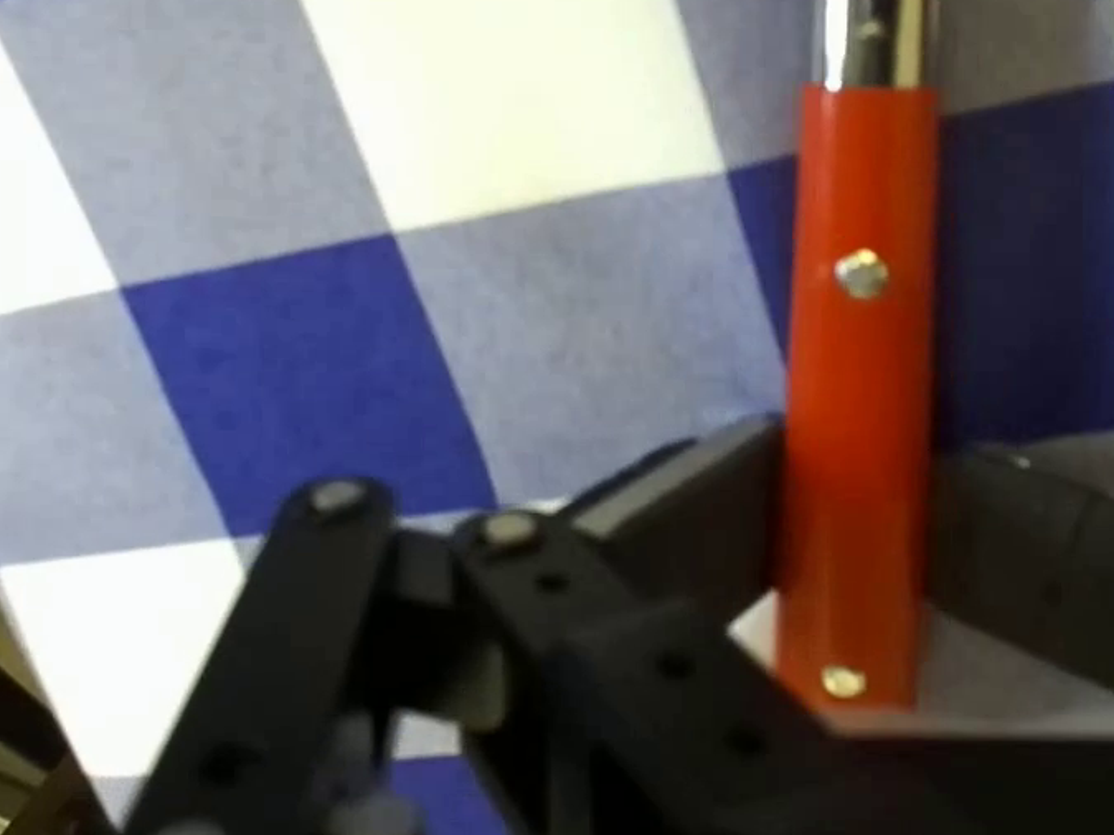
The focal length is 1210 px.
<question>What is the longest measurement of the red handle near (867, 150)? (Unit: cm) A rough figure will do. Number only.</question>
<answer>7</answer>
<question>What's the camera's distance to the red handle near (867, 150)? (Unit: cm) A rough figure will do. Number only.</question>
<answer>13</answer>
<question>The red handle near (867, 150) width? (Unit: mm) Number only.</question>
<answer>16</answer>
